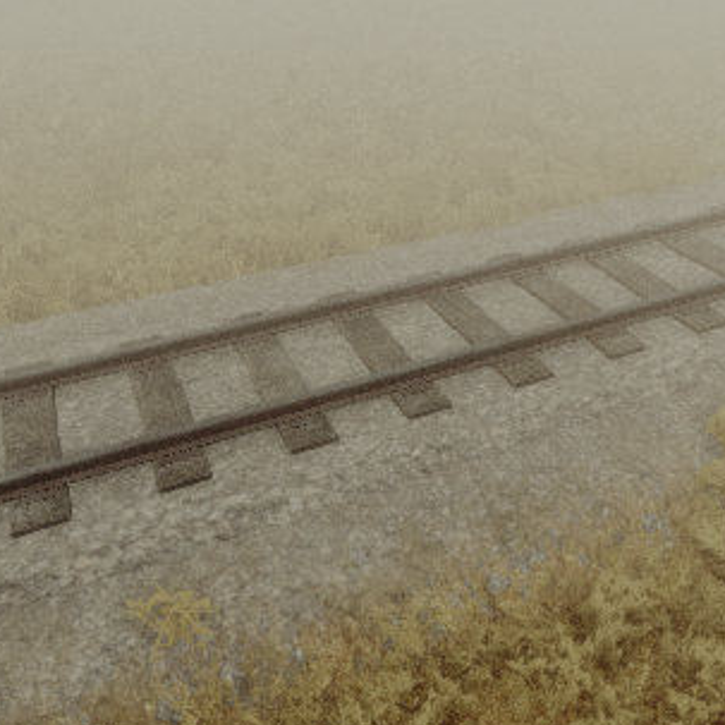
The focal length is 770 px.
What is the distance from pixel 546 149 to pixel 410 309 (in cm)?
695

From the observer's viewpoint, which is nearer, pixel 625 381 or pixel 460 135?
pixel 625 381

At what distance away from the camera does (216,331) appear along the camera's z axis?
7.88 meters

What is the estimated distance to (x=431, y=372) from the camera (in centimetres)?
717

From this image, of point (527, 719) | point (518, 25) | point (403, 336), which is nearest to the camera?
point (527, 719)

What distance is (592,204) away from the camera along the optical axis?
37.5 feet

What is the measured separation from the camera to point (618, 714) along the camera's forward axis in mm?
4499

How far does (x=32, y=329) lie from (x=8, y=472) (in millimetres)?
3224

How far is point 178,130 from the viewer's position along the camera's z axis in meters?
16.6

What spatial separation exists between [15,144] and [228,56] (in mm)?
8915

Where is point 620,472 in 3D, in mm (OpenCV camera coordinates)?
(2181, 930, 6199)

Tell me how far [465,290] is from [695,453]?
3328mm

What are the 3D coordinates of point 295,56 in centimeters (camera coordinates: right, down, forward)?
(-170, -824, 2165)

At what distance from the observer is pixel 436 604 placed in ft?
17.8

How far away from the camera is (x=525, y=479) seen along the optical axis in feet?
20.3

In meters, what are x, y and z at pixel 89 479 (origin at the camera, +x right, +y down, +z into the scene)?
(-2.19, 0.98, 6.40)

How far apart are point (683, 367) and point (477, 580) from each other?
323cm

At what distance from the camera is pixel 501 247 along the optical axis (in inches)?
390

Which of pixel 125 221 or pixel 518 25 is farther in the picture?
pixel 518 25

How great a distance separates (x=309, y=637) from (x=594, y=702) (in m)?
1.98

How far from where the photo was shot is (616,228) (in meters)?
9.95

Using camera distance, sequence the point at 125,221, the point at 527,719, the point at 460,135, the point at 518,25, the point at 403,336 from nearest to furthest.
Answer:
the point at 527,719, the point at 403,336, the point at 125,221, the point at 460,135, the point at 518,25
